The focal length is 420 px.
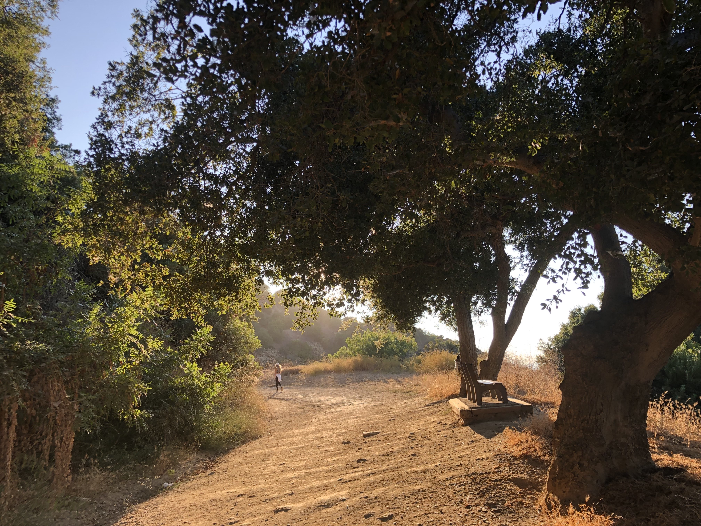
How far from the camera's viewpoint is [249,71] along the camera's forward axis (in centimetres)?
431

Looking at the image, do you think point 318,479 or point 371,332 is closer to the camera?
point 318,479

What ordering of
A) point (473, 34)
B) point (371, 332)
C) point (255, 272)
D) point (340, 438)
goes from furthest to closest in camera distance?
1. point (371, 332)
2. point (340, 438)
3. point (255, 272)
4. point (473, 34)

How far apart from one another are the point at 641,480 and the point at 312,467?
200 inches

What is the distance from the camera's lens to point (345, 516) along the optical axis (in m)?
4.83

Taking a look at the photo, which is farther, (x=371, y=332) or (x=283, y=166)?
(x=371, y=332)

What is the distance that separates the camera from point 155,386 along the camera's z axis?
31.2 ft

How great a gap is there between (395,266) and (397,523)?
574 cm

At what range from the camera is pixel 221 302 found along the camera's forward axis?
862 centimetres

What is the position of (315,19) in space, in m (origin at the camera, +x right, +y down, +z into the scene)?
(-0.32, -2.21, 3.79)

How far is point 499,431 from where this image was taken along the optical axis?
6988 mm

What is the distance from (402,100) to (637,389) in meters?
4.03

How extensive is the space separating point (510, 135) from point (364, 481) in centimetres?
503

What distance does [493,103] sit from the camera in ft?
22.3

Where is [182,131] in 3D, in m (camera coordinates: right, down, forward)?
(-2.49, -1.95, 6.21)

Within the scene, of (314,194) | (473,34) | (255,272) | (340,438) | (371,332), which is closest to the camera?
(473,34)

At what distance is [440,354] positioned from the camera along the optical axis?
23.9 meters

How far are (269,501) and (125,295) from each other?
564 cm

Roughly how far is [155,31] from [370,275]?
6.05 m

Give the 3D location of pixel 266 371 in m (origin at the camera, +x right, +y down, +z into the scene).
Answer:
(-6.12, 7.95, 30.72)

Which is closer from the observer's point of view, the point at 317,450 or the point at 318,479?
the point at 318,479

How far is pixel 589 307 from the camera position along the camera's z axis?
65.3 ft

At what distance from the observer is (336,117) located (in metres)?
4.62
